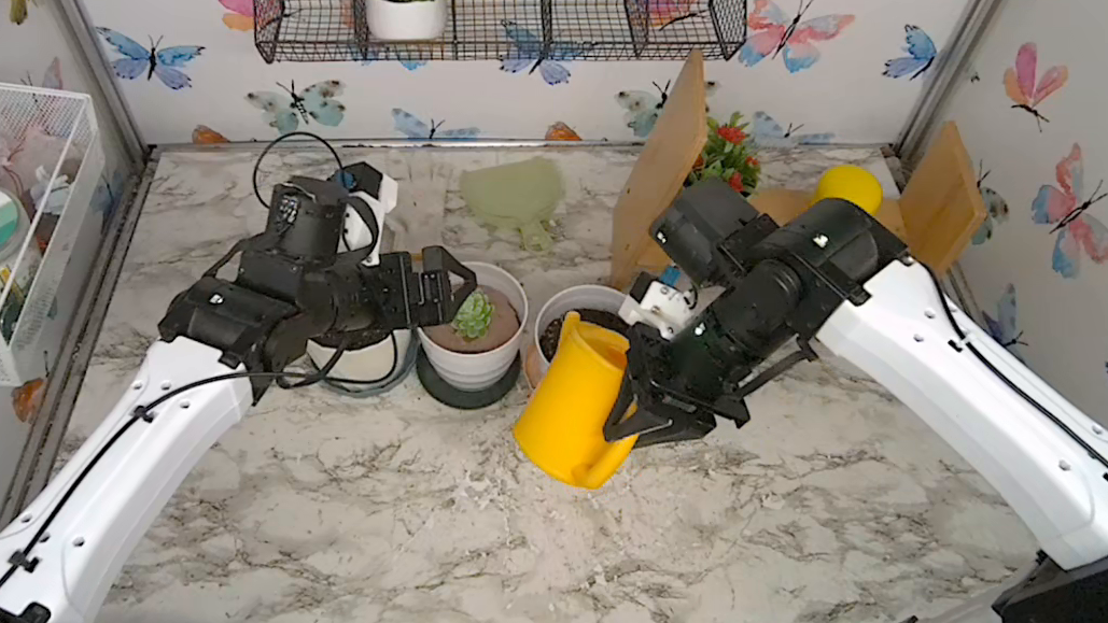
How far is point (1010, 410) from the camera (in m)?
0.446
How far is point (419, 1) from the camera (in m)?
0.912
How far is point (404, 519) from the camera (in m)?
0.880
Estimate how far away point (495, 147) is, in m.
1.259
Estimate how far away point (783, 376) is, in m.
0.548
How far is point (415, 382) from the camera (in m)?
0.978
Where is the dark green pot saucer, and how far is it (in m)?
(453, 396), 0.960 m
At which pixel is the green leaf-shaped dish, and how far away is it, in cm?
(523, 196), 118.3 cm
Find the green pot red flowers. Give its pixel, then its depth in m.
(729, 157), 0.963 m
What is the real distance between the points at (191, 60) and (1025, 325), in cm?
116.6
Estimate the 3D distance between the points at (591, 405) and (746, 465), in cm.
32.7
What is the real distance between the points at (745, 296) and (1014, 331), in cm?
70.9
